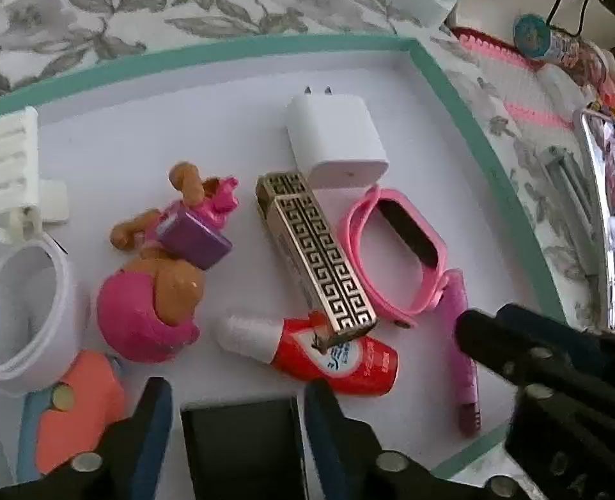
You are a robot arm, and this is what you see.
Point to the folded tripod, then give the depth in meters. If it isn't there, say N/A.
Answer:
N/A
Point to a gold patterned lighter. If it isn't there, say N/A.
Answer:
316,258
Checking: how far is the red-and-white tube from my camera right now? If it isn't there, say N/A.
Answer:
roughly 0.150m
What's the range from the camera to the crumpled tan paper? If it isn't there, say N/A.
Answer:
N/A
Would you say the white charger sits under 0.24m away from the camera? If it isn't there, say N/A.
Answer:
yes
